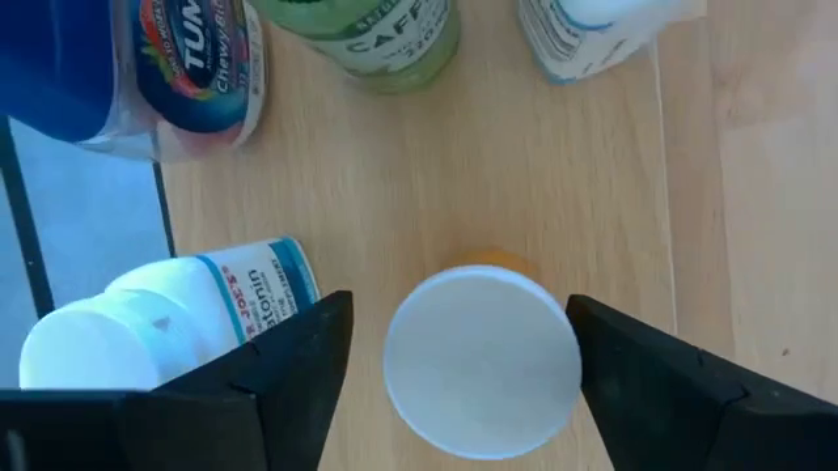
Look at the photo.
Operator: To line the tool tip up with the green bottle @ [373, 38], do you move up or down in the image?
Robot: up
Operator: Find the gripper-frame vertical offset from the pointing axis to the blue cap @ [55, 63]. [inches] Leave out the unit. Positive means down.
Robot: -2.4
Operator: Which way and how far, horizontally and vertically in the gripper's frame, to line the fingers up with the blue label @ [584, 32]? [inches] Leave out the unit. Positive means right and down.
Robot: 1.2, -2.7
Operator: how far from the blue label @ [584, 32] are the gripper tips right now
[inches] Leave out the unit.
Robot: 3.0
